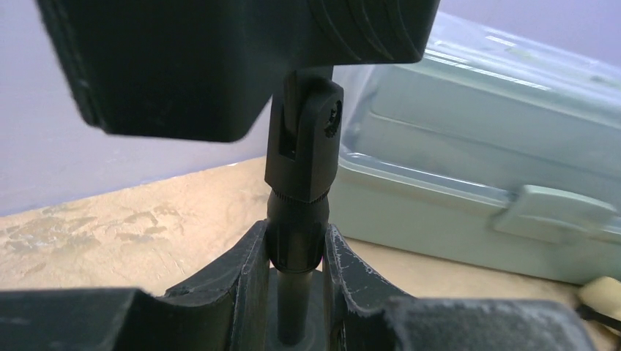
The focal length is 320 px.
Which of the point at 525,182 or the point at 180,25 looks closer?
the point at 180,25

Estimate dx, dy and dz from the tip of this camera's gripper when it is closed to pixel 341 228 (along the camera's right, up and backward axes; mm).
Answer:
(36, -31, -190)

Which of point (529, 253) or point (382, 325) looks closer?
point (382, 325)

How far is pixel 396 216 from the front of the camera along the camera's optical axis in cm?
31.3

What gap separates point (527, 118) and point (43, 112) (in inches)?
15.41

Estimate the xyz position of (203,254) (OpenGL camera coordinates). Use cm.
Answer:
(-10.5, -7.3, -29.7)

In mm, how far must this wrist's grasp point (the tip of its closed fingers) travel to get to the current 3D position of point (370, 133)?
153

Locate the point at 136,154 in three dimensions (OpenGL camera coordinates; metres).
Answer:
(-0.182, 0.023, -0.321)

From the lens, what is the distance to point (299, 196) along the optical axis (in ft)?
0.347

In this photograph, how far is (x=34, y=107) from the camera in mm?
246

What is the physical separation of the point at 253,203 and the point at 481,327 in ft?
1.120

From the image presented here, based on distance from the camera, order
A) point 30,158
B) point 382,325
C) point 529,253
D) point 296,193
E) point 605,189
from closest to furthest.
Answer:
point 382,325, point 296,193, point 30,158, point 605,189, point 529,253

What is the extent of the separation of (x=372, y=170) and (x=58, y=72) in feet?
0.860

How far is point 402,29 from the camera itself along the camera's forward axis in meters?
0.081

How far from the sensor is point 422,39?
85mm

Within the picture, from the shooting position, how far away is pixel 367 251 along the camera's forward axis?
13.64 inches

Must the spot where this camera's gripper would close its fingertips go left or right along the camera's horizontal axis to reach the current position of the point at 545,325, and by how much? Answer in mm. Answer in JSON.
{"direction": "right", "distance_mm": 30}

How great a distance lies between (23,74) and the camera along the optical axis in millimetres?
231

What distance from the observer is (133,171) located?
329 mm

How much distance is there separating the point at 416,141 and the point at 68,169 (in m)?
0.317

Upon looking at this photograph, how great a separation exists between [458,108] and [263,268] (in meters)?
0.214

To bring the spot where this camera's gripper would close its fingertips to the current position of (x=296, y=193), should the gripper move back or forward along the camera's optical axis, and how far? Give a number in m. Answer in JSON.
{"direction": "back", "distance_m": 0.043}

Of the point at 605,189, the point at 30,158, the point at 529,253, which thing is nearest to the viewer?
the point at 30,158

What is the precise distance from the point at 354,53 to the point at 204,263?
0.860ft

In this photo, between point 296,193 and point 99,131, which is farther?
point 99,131

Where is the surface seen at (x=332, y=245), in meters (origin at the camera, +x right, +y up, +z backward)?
(0.006, -0.024, -0.109)

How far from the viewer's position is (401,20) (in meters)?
0.079
